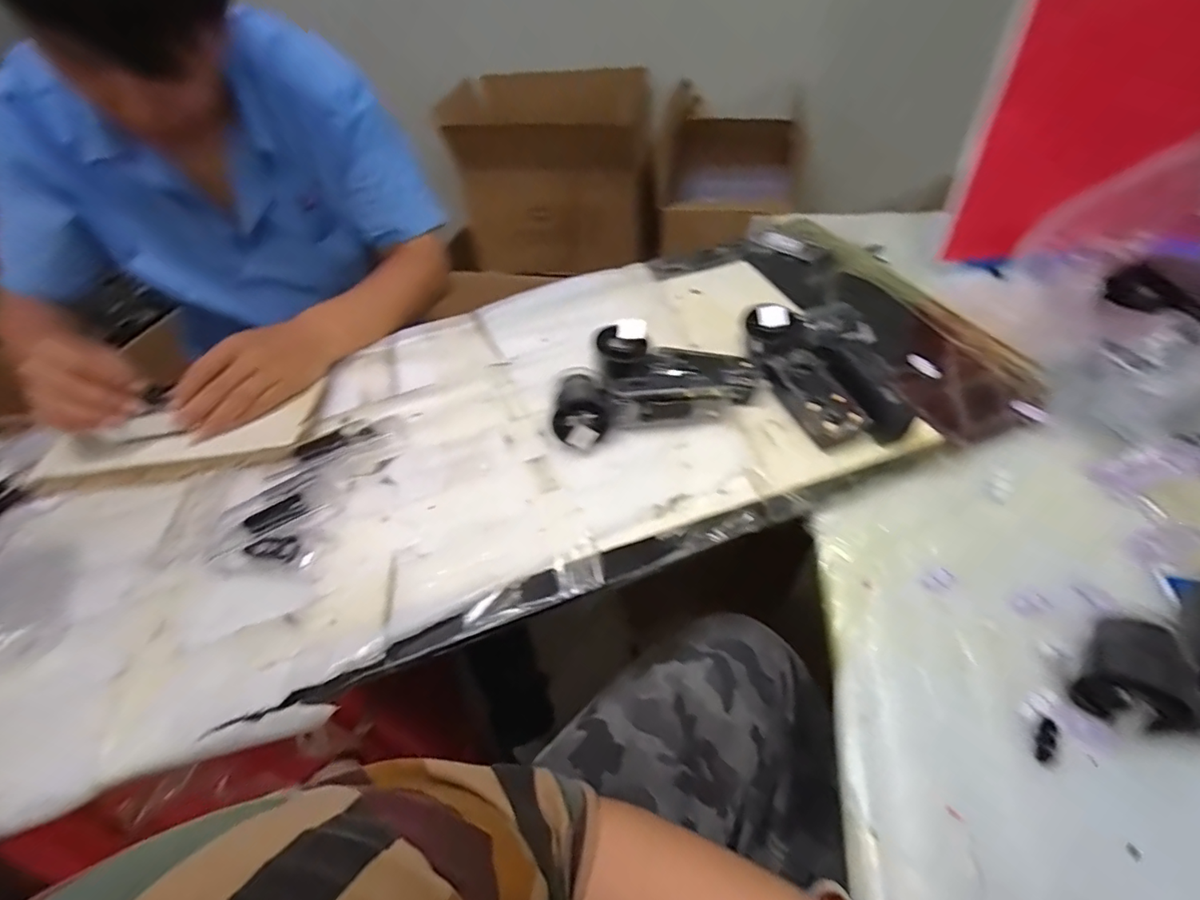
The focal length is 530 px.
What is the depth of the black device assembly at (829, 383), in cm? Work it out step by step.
Edges: (764, 303), (837, 445)
Real size ≈ 15.3 cm
Size in pixels = √((837 - 764)² + (445 - 303)²) = 160 px
Depth = focal length · real size / size in pixels = 530 · 15.3 / 160 = 50.7 cm
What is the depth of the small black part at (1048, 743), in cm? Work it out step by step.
Edges: (1048, 717), (1042, 764)
Real size ≈ 2.9 cm
Size in pixels = √((1048 - 1042)² + (764 - 717)²) = 47 px
Depth = focal length · real size / size in pixels = 530 · 2.9 / 47 = 32.7 cm
